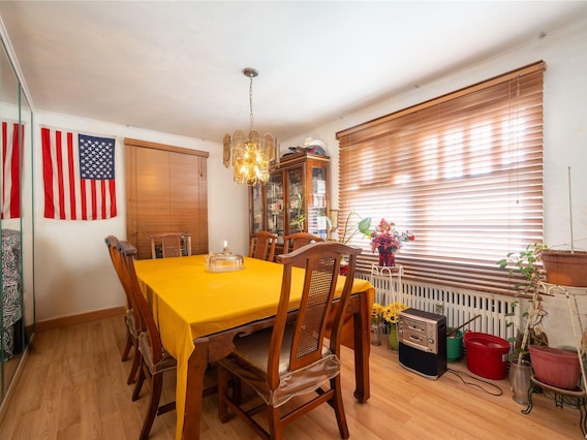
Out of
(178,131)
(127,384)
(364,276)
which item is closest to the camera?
(127,384)

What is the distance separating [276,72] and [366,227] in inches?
69.1

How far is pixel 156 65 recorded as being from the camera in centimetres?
219

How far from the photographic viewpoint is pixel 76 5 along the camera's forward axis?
1.59 m

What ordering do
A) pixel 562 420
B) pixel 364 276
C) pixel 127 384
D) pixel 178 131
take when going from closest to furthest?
pixel 562 420
pixel 127 384
pixel 364 276
pixel 178 131

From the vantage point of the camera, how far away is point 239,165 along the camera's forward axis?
237 cm

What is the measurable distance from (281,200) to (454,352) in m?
2.68

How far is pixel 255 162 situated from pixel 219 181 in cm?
230

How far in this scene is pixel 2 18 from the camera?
1.66 meters

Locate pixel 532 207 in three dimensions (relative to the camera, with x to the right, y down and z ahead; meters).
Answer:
(1.78, -0.10, 2.02)

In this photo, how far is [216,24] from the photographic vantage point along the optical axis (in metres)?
1.76

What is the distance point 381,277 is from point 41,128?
414 centimetres

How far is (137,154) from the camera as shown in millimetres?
3611

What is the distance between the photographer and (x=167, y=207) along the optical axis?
3852mm

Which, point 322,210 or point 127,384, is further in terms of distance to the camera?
point 322,210

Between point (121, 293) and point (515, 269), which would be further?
point (121, 293)

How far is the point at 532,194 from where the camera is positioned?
2018 millimetres

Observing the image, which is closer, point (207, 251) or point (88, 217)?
point (88, 217)

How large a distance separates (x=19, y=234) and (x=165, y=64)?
1.97 m

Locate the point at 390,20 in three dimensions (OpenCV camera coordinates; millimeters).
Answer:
(630, -1310, 1761)

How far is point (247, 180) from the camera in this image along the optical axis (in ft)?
8.11

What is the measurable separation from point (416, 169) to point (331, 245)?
1.89 metres

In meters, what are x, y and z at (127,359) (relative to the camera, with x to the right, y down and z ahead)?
(-1.45, 1.22, 2.32)
